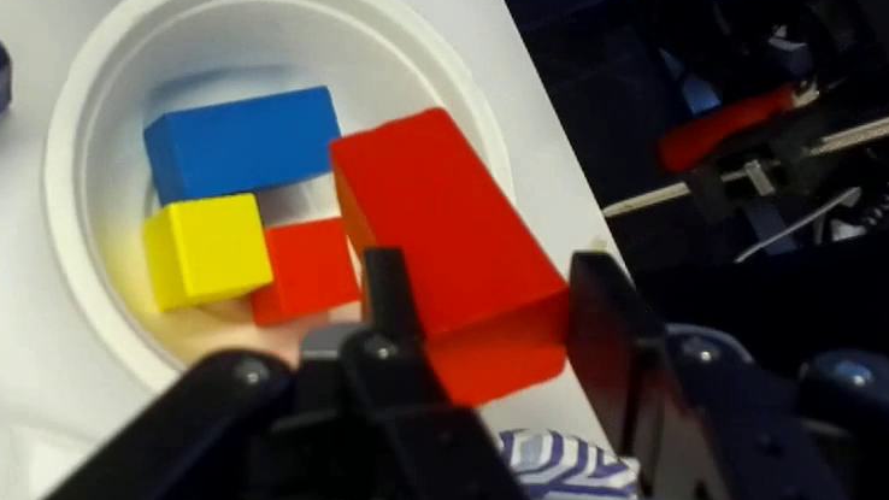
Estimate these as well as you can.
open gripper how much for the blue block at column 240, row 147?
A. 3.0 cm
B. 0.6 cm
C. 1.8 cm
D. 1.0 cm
A
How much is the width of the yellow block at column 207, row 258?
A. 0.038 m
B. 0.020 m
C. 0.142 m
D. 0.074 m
A
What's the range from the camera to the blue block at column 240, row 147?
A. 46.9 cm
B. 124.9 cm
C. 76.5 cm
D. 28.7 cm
D
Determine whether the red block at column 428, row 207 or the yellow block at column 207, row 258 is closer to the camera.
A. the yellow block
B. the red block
B
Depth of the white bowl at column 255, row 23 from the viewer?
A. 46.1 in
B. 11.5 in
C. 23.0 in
B
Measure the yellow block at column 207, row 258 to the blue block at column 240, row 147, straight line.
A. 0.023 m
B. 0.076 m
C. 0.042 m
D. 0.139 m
C
